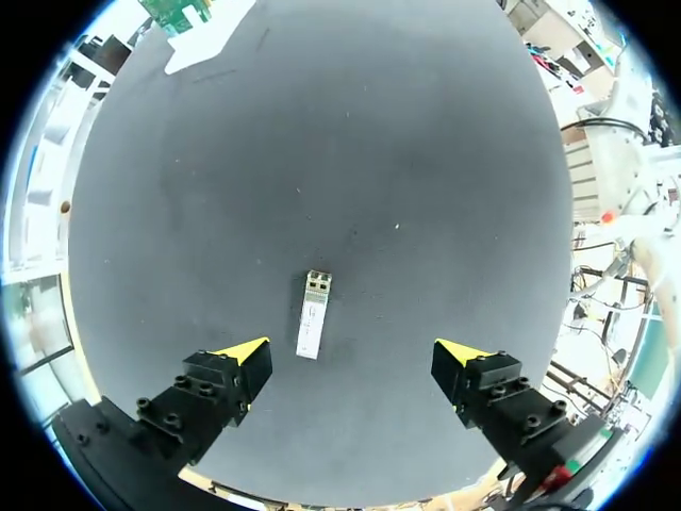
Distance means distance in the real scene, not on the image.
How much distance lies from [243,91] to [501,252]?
239 millimetres

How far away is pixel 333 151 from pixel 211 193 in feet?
0.29

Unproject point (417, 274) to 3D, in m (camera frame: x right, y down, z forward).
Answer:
(0.043, 0.009, 0.139)

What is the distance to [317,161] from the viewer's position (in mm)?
132

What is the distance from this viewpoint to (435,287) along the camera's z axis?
0.459 feet

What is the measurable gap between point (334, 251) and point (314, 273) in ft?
0.06

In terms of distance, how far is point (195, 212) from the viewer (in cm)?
13.0

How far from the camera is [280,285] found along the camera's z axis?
0.14 metres

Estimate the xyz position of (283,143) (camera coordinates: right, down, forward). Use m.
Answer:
(-0.045, -0.078, 0.130)

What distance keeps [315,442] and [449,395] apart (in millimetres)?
135

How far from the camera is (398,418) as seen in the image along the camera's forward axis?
0.14 metres

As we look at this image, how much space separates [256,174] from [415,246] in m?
0.11

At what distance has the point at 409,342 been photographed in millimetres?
141

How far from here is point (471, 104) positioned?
0.436 ft

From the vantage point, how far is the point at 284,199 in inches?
5.22

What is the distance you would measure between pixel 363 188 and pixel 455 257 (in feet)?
0.25

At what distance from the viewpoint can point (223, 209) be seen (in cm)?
13.1

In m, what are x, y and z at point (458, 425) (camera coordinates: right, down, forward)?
(0.100, 0.153, 0.148)
